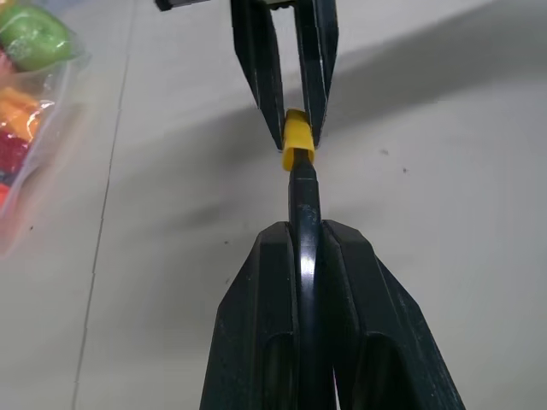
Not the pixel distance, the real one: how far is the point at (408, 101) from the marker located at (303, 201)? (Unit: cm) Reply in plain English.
That's roughly 17.1 centimeters.

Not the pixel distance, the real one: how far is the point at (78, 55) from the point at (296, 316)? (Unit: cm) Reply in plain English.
That's roughly 47.8 centimeters.

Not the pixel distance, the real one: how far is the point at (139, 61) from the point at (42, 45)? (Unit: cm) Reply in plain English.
That's roughly 11.7 centimeters.

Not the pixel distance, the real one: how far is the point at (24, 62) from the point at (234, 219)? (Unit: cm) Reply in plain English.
That's roughly 34.7 centimeters.

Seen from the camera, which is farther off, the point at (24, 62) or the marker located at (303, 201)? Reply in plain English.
The point at (24, 62) lies farther out.

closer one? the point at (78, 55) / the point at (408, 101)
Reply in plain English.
That would be the point at (408, 101).

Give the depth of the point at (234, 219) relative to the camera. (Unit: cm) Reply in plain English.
Approximately 22.3 centimeters.

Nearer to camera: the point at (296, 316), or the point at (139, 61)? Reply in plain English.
The point at (296, 316) is nearer.

